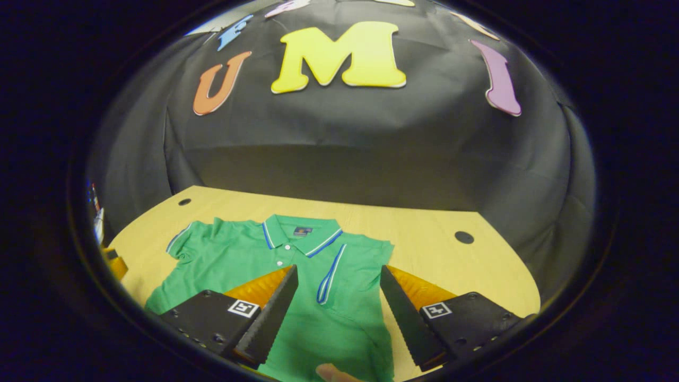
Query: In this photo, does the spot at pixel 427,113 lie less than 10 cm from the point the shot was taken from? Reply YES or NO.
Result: NO.
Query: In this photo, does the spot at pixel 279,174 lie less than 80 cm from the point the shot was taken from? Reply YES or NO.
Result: YES.
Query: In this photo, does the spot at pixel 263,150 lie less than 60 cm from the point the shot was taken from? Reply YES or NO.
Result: YES.
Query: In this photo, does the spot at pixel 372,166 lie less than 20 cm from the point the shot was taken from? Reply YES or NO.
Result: NO.
